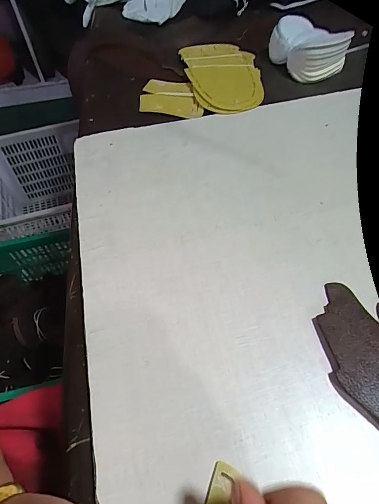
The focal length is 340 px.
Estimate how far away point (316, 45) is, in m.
0.47
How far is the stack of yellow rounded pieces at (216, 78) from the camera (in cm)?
47.4
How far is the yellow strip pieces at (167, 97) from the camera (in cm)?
44.5
